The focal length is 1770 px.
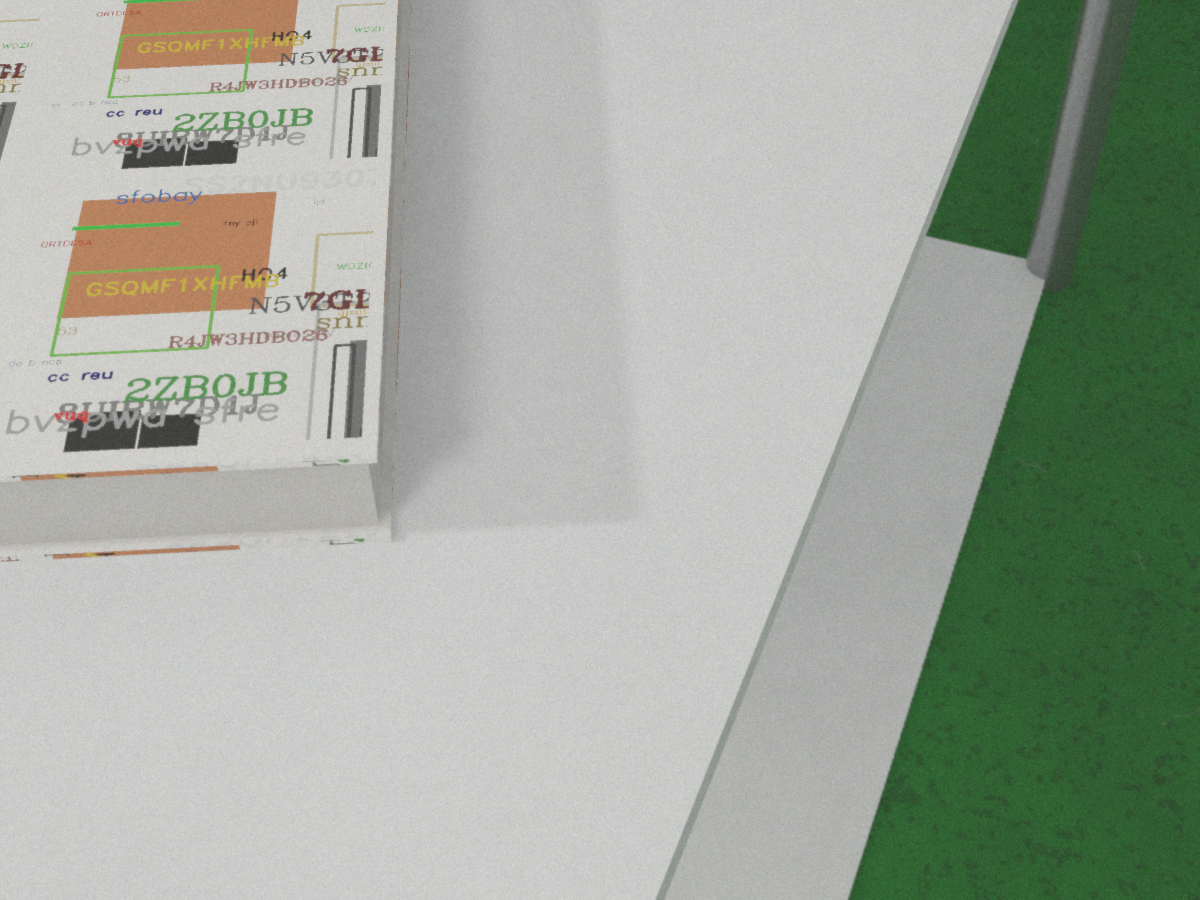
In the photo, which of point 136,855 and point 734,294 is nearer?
point 136,855

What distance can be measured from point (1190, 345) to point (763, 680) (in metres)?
0.235

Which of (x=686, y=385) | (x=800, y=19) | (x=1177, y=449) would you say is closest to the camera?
(x=686, y=385)

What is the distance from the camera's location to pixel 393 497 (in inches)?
9.16

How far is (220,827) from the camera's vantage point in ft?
0.658

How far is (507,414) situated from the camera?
24.2cm

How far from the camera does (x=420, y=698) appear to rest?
0.212 meters

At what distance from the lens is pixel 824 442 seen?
0.779 ft

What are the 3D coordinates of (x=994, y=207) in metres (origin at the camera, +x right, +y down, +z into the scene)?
(0.165, -0.101, 0.740)

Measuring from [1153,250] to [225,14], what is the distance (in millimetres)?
526

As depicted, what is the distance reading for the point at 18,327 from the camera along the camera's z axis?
9.13 inches

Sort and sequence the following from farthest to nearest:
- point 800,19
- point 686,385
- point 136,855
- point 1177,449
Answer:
point 1177,449, point 800,19, point 686,385, point 136,855

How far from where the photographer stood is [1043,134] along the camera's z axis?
0.772 m

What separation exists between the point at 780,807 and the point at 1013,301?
24.8 cm

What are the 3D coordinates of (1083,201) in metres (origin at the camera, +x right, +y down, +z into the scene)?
(0.184, -0.094, 0.673)

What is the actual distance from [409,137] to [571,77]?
0.098 ft

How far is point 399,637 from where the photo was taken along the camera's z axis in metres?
0.218

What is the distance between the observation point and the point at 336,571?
0.225m

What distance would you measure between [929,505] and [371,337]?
1.393ft

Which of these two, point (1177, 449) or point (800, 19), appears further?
point (1177, 449)

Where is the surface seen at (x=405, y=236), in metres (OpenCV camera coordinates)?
(-0.029, -0.032, 0.267)

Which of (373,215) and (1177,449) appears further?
(1177,449)
